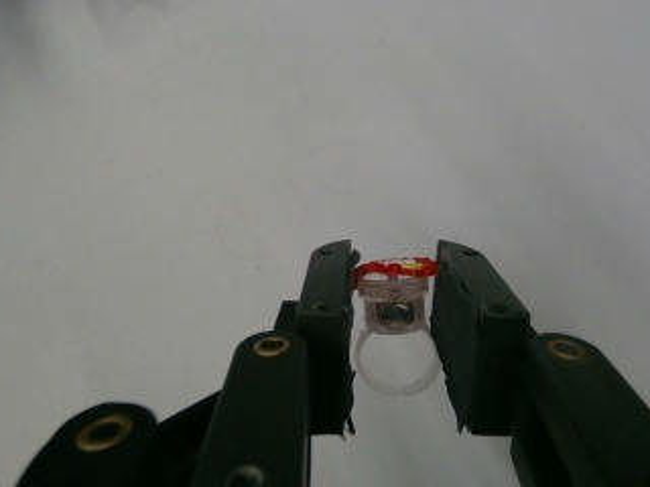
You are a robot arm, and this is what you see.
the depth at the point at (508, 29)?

Approximately 0.193 meters.

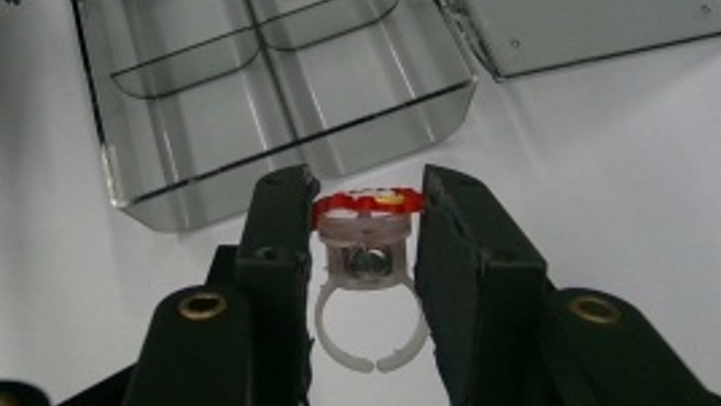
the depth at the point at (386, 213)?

Approximately 0.092 meters.

